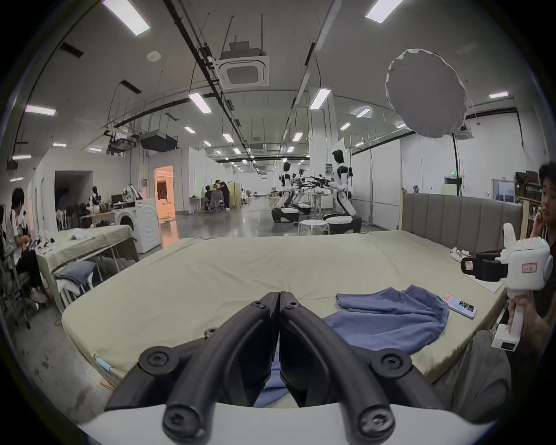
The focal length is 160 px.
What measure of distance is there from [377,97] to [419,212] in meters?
7.690

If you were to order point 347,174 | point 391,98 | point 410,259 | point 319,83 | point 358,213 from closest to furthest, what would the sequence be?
point 410,259 → point 391,98 → point 347,174 → point 358,213 → point 319,83

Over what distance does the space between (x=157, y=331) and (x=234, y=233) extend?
3367 mm

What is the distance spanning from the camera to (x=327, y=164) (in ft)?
19.637

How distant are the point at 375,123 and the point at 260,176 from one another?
7.206 m

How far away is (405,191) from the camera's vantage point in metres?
1.203

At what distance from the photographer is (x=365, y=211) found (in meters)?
3.726

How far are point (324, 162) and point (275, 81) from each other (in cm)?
387.4

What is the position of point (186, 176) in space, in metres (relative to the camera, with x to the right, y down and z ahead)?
(-4.081, -2.069, 6.461)

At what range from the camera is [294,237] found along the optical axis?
1219mm

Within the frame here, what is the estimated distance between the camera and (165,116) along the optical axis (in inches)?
225.64

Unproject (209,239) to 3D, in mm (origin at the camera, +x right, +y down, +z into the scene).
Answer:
(-533, 129, 1198)

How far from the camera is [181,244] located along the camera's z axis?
3.525ft

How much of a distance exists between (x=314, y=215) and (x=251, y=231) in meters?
2.356

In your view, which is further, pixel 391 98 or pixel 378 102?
pixel 378 102

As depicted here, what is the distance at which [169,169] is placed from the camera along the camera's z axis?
6427 mm

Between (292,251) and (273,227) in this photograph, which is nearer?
(292,251)

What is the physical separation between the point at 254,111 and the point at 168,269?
27.709 feet

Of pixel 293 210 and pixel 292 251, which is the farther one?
pixel 293 210

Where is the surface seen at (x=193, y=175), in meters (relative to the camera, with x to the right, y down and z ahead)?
(-3.933, -2.210, 6.784)

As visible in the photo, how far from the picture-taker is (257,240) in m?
1.181

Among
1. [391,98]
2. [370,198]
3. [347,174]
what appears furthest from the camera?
[370,198]

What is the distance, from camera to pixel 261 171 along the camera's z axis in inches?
320.70
